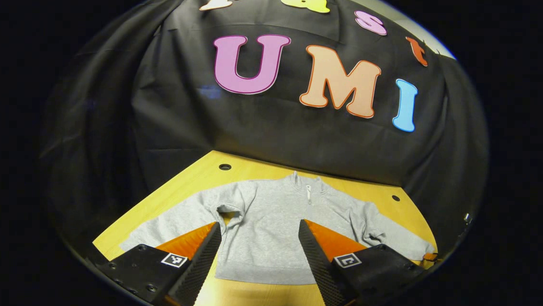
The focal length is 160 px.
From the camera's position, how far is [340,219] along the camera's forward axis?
39.5cm

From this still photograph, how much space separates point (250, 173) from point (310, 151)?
0.27 metres

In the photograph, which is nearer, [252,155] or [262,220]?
[262,220]

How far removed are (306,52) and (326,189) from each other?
22.87 inches

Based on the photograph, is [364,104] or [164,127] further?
[164,127]

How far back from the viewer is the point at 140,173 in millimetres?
586

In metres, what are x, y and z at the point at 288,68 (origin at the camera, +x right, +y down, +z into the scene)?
(0.066, -0.354, 0.485)

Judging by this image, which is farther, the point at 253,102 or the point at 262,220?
the point at 253,102

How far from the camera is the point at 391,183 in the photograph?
2.032ft

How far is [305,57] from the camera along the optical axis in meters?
0.45

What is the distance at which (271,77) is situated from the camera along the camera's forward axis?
50.7 centimetres

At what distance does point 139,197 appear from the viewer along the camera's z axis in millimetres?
571

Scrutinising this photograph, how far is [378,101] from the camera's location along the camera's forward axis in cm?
47.9

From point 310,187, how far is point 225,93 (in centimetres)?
53.2

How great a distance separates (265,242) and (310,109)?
519 millimetres

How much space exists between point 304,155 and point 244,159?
0.27 metres

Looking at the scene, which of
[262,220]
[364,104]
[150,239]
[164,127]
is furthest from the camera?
[164,127]

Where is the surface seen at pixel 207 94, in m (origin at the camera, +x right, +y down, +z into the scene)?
(-0.271, -0.287, 0.573)

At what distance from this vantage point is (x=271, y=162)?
0.69m

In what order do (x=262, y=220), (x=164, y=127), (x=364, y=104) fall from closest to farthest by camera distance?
(x=262, y=220), (x=364, y=104), (x=164, y=127)

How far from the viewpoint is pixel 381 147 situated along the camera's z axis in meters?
0.55

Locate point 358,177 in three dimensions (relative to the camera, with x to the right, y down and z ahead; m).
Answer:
(0.418, 0.126, 0.638)

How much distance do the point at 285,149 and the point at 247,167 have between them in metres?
0.18
